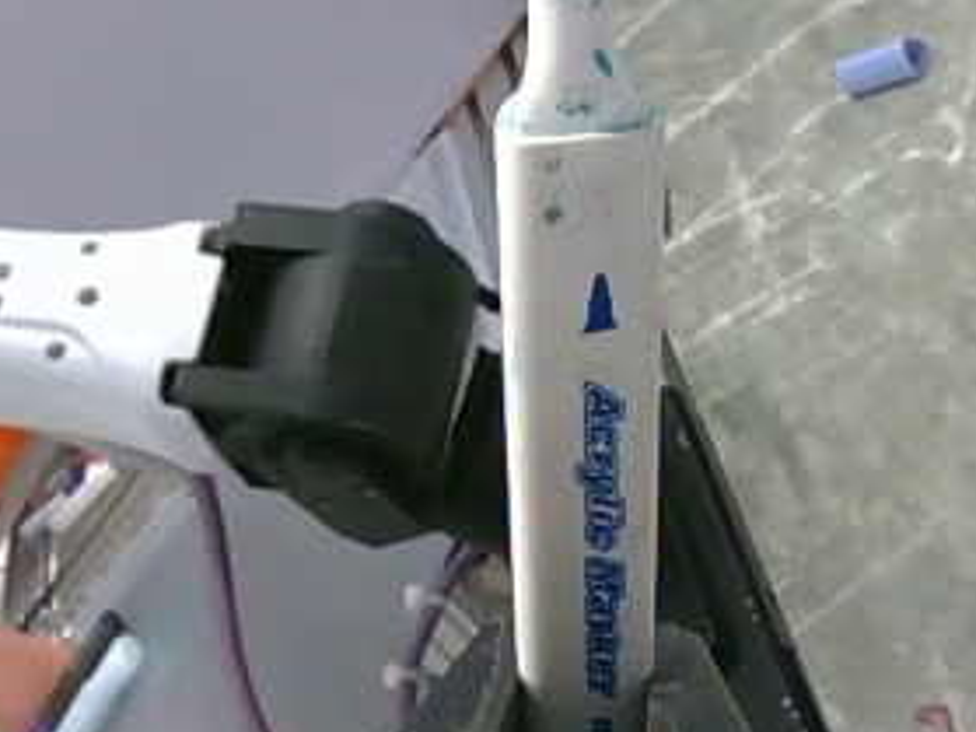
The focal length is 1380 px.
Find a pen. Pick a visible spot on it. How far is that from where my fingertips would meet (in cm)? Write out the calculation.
Where the fingertips would meet: at (589, 661), depth ≈ 14.9 cm
Pen: at (578, 131), depth ≈ 10.0 cm
Forward = object depth − fingertip depth = 10.0 − 14.9 = -4.9 cm
Right of the fingertips ≈ 0.1 cm
Down from the fingertips ≈ -4.5 cm
Total distance = √(forward² + right² + down²) = √((-4.9)² + 0.1² + (-4.5)²) = 6.7 cm
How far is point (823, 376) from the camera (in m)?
0.427
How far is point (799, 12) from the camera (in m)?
0.507
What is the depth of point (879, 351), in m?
0.411
